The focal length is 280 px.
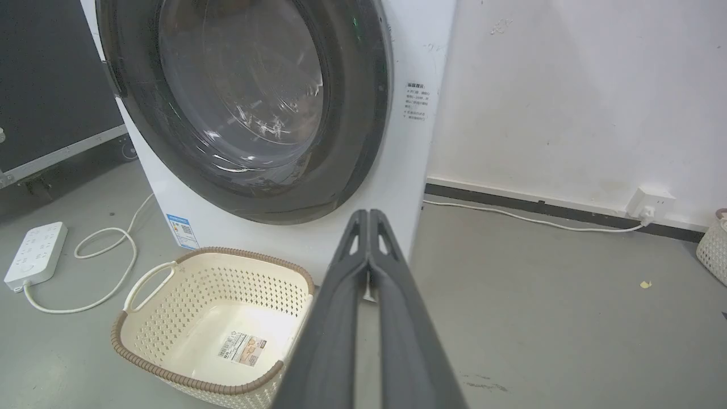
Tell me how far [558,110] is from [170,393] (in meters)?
1.13

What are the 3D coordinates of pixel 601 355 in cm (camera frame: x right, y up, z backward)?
(50.0, -32.1, -55.6)

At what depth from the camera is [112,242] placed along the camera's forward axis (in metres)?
0.79

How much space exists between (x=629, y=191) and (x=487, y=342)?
2.318 feet

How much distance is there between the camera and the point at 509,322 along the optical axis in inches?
24.47

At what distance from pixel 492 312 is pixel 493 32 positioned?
2.359ft

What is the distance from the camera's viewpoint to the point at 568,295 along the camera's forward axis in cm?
68.1

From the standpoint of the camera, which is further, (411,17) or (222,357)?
(222,357)

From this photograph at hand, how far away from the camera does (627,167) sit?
803 millimetres

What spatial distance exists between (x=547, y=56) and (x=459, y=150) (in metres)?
0.34

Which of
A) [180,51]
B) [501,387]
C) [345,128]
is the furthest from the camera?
[501,387]

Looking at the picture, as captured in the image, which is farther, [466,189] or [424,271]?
[466,189]

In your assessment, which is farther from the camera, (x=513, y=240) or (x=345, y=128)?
(x=513, y=240)

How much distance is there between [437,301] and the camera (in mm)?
662

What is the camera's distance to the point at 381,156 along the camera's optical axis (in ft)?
1.37

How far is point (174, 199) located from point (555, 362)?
88.8cm

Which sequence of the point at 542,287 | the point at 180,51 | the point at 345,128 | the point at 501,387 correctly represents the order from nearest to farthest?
the point at 345,128, the point at 180,51, the point at 501,387, the point at 542,287

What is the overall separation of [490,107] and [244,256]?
0.79m

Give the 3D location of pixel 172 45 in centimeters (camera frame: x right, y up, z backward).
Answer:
(-30.9, 25.5, -44.0)

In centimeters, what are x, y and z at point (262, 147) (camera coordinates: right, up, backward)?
(-18.5, 10.3, -51.6)

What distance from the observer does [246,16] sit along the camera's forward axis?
39.2cm

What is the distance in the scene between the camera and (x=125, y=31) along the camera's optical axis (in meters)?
0.41

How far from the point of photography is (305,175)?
43.0 centimetres
